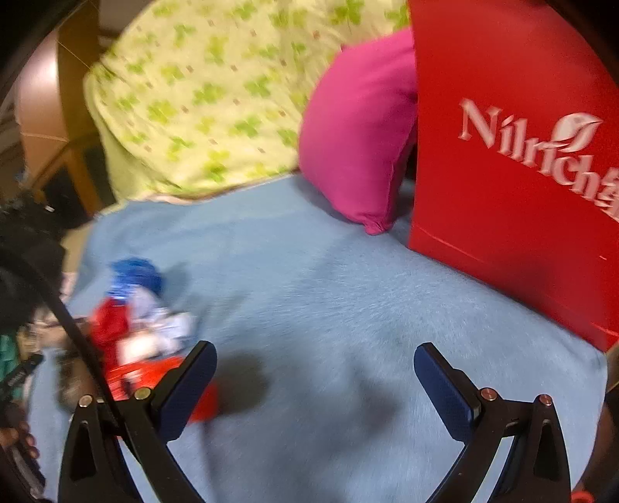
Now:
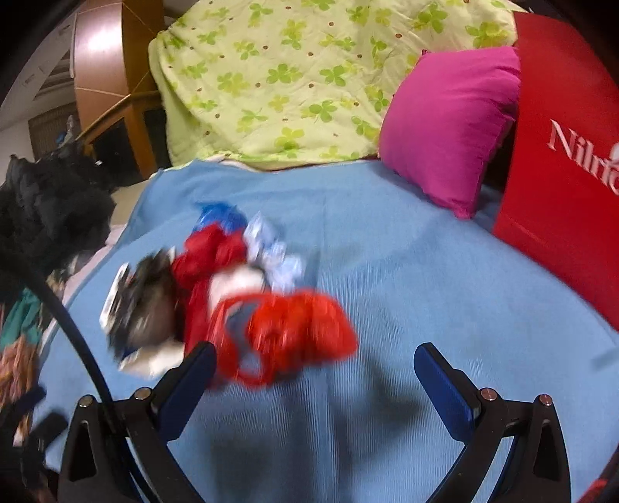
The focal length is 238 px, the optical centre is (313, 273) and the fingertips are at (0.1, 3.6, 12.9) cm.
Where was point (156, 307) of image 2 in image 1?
[81, 374]
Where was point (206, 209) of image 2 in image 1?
[118, 267]
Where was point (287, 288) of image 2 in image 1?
[174, 348]
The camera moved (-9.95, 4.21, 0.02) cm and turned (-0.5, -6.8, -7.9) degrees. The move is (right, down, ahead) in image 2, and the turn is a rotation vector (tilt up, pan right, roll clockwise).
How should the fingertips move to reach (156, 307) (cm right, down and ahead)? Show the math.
Match in image 1: (81, 374)
Lens distortion: too large to triangulate
Estimated depth: about 14.9 cm
Right of the camera: about -11.7 cm
Down from the camera: about 2.5 cm
Offset = (right, down, depth) - fingertips = (-11.7, 2.5, 14.9) - (0.1, 3.6, 12.9) = (-11.8, -1.1, 2.0) cm
Between the fingers? no
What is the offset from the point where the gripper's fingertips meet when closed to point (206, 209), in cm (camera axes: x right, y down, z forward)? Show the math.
Match in image 1: (118, 267)
Lens distortion: too large to triangulate
Estimated depth: about 27.9 cm
Right of the camera: about -13.8 cm
Down from the camera: about -8.3 cm
Offset = (right, down, depth) - fingertips = (-13.8, -8.3, 27.9) - (0.1, 3.6, 12.9) = (-13.9, -11.9, 15.0) cm
Between the fingers? no
